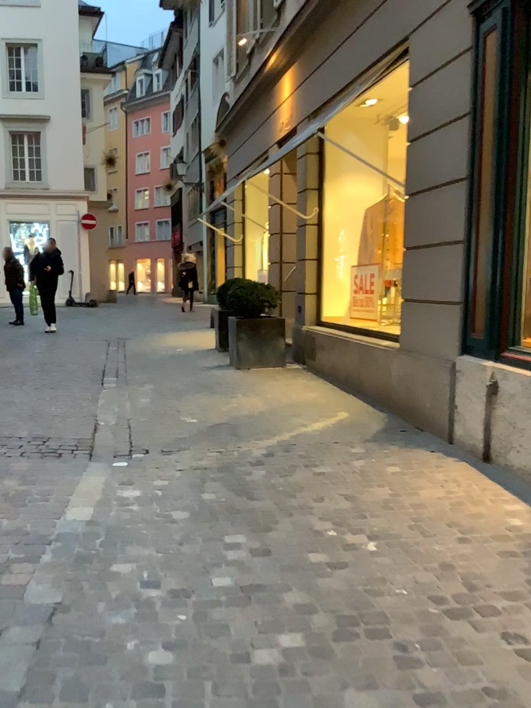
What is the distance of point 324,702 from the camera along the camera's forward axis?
7.42 ft

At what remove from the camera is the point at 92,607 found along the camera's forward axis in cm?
286

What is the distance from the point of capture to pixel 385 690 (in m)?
2.33

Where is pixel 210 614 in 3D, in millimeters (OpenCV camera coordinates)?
(-194, 925, 2820)

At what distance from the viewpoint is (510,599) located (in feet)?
9.70

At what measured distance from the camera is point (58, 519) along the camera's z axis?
382cm

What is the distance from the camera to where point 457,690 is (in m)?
2.33

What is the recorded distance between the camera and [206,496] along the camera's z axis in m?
4.26

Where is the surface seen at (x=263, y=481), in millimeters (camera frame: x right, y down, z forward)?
(-10, 723, 4538)

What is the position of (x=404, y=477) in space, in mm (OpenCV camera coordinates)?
(790, 709, 4616)

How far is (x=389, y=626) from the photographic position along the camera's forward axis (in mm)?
2747

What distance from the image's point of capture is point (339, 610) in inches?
113

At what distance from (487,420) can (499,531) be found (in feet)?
4.30
